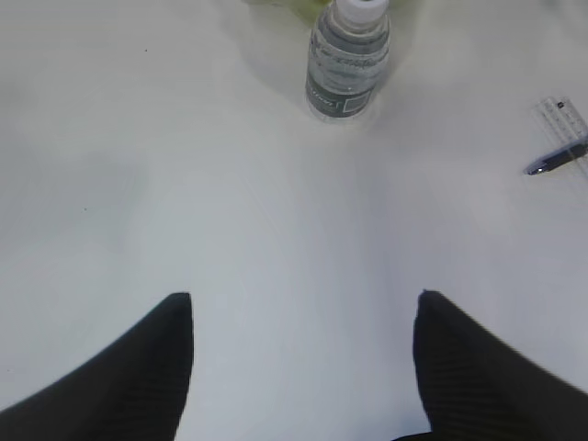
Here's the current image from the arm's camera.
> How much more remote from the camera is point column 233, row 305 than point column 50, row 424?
34.5 centimetres
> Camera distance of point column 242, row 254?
41.6 centimetres
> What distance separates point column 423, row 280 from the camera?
41.3 centimetres
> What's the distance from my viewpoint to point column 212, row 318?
40.8 centimetres
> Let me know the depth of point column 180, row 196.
42.4 centimetres
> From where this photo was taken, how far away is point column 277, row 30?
44.9 centimetres
